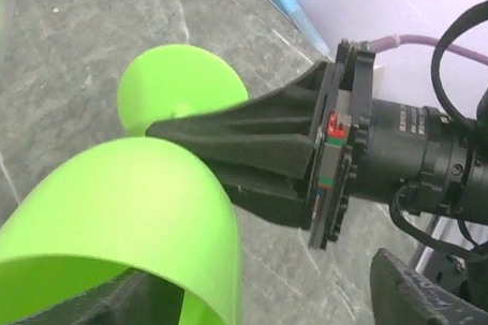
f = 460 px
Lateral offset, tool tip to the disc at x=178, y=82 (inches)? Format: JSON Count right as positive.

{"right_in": -2.2}

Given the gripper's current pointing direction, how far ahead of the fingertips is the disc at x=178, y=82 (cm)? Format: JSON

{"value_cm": 12.2}

